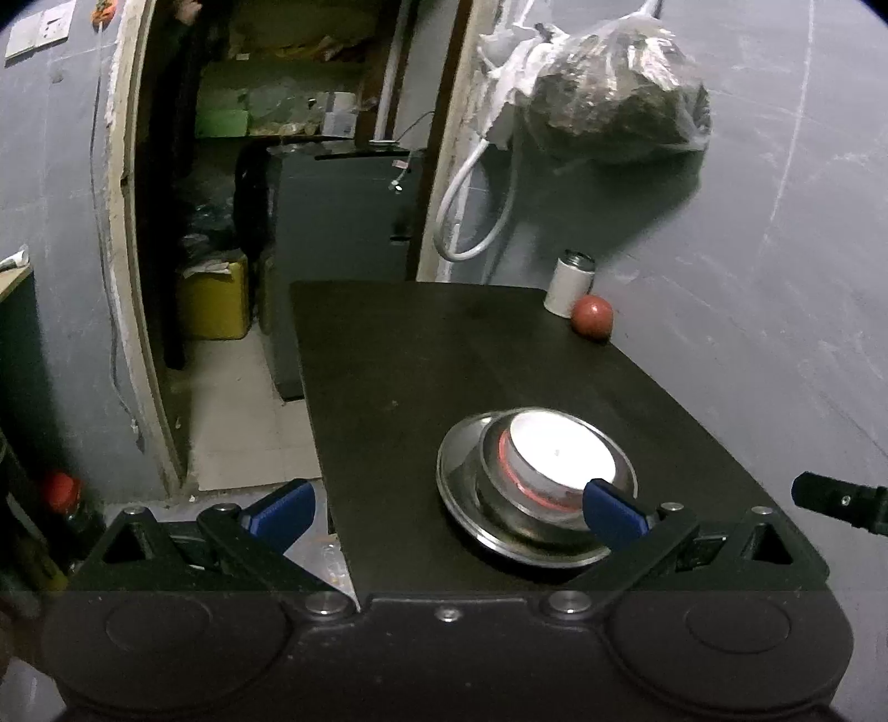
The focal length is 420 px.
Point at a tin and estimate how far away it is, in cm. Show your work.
Pixel: (566, 284)
Edge pixels: (551, 278), (589, 291)
Size in the image = √((589 - 551)² + (291 - 278)²) = 40 px
Physical size ≈ 6.8 cm
Depth = focal length · physical size / size in the image = 420 · 6.8 / 40 = 71.4 cm
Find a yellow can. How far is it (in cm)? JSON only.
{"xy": [213, 300], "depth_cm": 153.5}
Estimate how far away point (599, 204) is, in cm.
64.6
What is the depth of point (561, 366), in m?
0.550
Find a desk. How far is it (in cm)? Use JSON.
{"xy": [400, 356], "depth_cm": 48.7}
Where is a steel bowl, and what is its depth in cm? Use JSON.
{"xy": [503, 489], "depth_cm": 26.9}
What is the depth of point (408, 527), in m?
0.299
